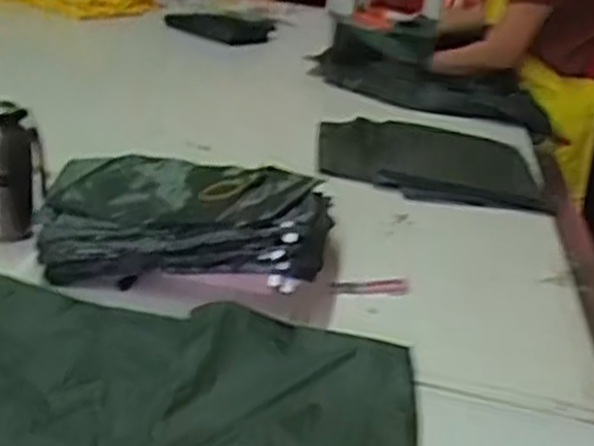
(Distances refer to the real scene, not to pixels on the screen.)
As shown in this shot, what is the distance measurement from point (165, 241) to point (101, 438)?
24.9cm

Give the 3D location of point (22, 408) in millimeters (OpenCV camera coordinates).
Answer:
(-238, 161, 678)

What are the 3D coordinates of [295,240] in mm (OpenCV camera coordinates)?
(-1, 18, 832)

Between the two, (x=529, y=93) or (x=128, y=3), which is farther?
(x=128, y=3)

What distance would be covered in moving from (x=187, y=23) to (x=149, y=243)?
1.550m

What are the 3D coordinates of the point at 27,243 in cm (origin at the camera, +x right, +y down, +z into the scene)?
(-31.1, 2.4, 90.3)

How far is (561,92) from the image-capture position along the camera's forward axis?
5.946 feet

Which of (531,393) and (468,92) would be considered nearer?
(531,393)

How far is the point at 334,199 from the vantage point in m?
1.063

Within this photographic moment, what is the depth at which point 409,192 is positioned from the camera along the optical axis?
4.140ft

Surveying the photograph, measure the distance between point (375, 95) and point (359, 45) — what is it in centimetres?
26.8

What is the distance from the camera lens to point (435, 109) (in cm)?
173.5

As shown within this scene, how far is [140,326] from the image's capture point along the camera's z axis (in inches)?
31.84

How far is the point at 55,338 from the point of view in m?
0.761

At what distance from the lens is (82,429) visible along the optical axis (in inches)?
26.46

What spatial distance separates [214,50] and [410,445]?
1.632 metres

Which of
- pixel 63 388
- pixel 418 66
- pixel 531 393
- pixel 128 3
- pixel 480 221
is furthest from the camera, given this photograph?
pixel 128 3

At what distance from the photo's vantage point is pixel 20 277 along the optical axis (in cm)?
85.1

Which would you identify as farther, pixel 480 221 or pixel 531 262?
pixel 480 221

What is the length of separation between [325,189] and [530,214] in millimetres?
373

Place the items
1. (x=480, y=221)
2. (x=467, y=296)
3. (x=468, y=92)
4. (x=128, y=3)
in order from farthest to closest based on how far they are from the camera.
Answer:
1. (x=128, y=3)
2. (x=468, y=92)
3. (x=480, y=221)
4. (x=467, y=296)

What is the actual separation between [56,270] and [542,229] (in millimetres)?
729

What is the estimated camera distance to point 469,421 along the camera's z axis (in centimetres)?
79.7
